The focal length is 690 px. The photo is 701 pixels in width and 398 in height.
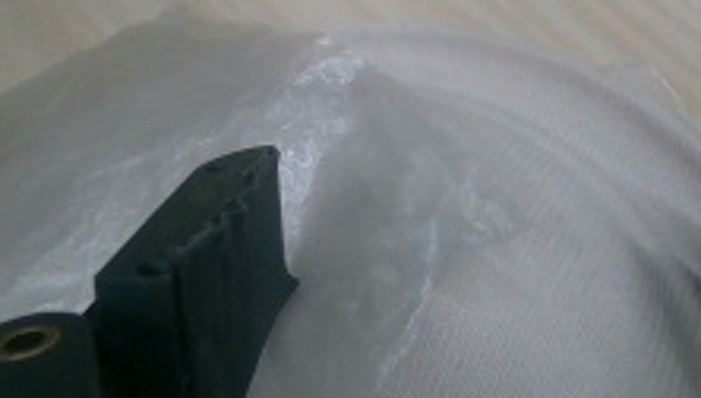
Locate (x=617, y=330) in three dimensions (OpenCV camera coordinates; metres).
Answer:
(0.047, 0.023, 0.119)

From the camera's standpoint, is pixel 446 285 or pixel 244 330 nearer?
pixel 244 330

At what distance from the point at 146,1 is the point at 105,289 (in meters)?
0.13

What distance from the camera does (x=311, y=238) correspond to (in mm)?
141

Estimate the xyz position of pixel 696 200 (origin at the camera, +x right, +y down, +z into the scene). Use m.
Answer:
(0.070, 0.001, 0.133)

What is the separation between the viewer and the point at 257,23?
0.18 m

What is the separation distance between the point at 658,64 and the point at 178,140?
11.6cm

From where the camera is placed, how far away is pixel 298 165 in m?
0.15

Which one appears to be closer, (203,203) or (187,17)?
(203,203)

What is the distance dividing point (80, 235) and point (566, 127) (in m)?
0.11

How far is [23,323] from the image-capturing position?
2.85 inches

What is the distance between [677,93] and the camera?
0.16 m

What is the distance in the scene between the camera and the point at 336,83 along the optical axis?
0.16 m

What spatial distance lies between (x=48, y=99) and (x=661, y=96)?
0.487ft

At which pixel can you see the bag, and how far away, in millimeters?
[475, 364], 119 millimeters

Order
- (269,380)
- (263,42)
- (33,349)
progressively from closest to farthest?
(33,349)
(269,380)
(263,42)

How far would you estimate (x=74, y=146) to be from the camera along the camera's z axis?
0.17m

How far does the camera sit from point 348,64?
16.6cm
